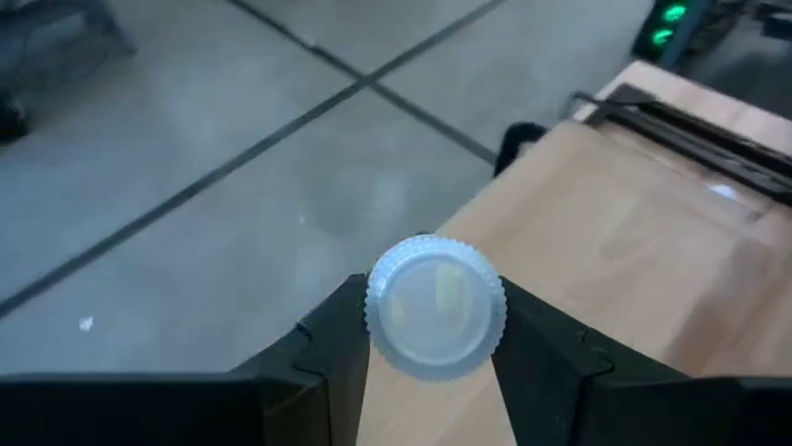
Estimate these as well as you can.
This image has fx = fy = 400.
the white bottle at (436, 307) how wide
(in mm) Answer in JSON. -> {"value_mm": 31}
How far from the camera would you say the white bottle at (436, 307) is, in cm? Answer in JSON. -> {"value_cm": 8.6}
